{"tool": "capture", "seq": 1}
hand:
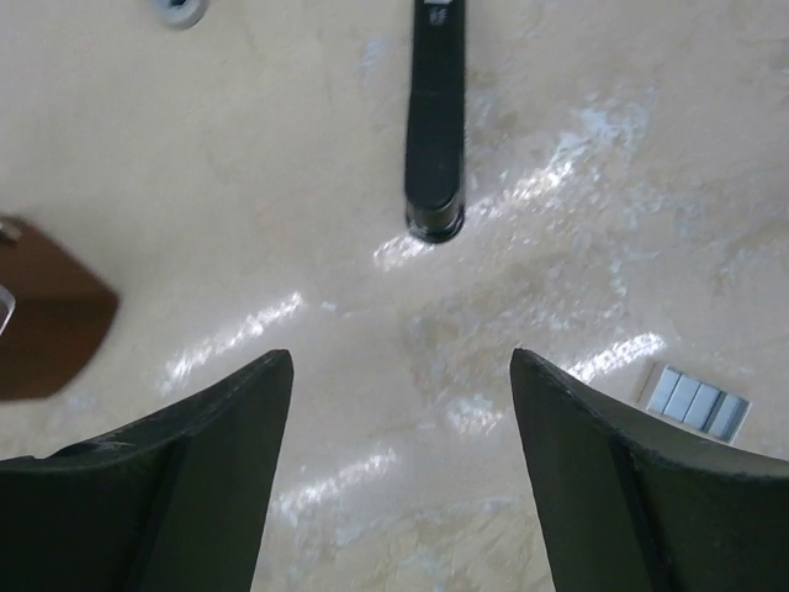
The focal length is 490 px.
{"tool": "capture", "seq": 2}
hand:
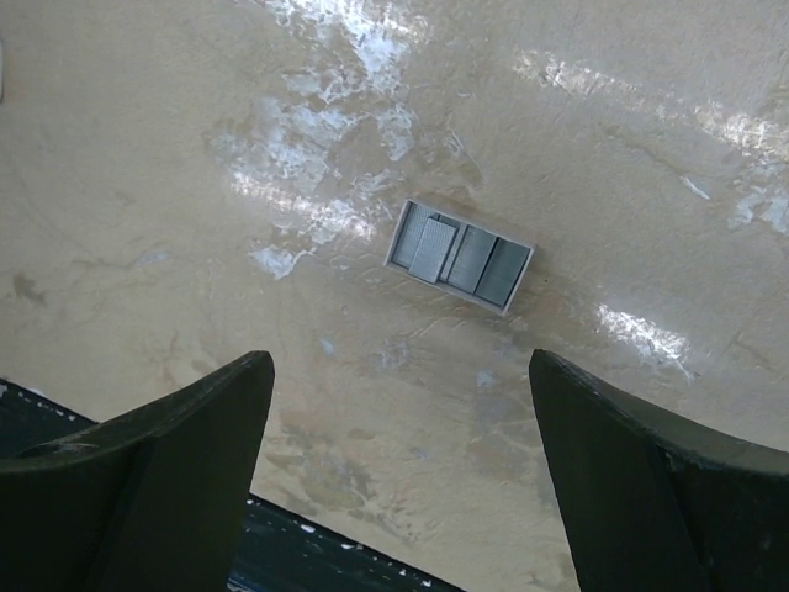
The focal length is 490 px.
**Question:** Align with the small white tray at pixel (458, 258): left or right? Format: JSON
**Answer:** {"estimate": "right"}

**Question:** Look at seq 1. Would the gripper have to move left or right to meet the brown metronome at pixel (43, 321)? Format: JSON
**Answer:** {"estimate": "left"}

